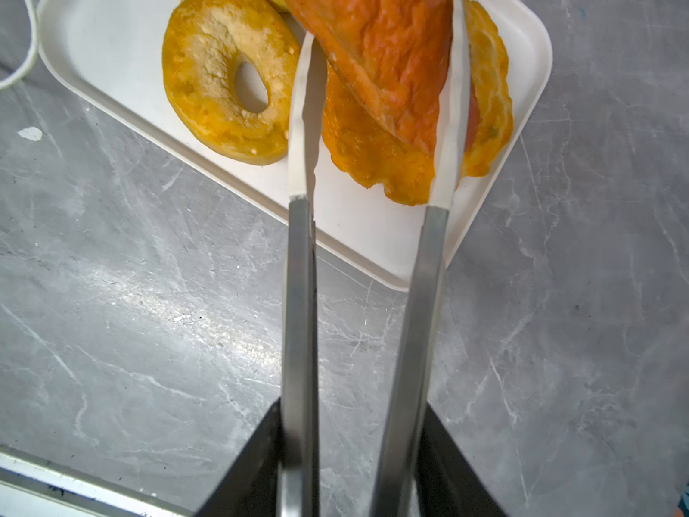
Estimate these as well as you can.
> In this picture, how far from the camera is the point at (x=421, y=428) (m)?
0.077
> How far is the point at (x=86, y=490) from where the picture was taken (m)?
0.216
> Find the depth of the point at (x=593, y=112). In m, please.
0.239
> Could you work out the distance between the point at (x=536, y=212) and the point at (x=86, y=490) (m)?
0.395
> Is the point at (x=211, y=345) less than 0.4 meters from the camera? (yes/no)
Yes.
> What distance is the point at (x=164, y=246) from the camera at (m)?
0.207
